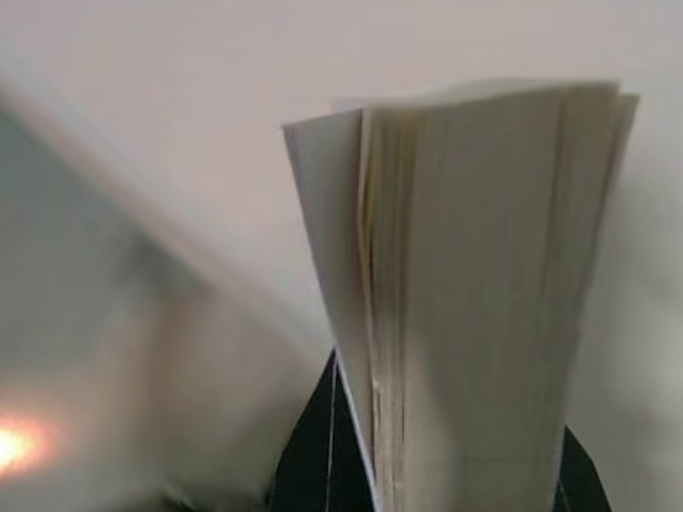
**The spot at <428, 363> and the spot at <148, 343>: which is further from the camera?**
The spot at <148, 343>.

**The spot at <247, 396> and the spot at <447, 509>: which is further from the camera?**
The spot at <247, 396>.

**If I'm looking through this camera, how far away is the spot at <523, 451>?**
6.2 centimeters.

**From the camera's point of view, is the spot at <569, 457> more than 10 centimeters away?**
Nope.

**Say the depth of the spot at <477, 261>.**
5.9 centimeters.

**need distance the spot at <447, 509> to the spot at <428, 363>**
1.6 centimeters.

